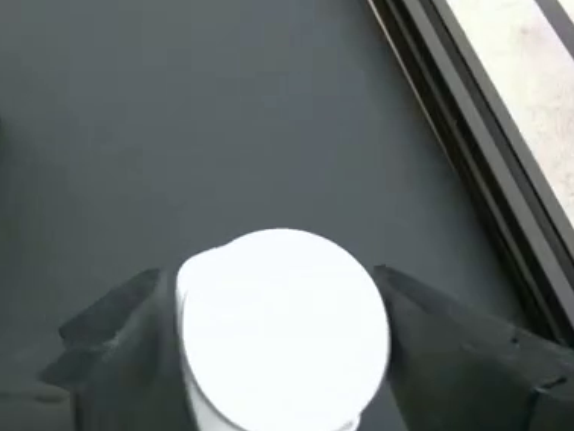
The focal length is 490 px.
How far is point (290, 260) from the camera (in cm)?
9.3
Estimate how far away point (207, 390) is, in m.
0.082
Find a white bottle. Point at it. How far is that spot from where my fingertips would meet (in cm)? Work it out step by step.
Where the fingertips would meet: at (265, 283), depth ≈ 10.9 cm
White bottle: at (278, 298), depth ≈ 8.9 cm
Ahead = object depth - fingertip depth = 8.9 - 10.9 = -2.0 cm
Right of the fingertips ≈ 0.1 cm
Down from the fingertips ≈ -0.1 cm
Straight-line distance = √(ahead² + right² + down²) = √((-2.0)² + 0.1² + (-0.1)²) = 2.0 cm
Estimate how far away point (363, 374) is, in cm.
8.6
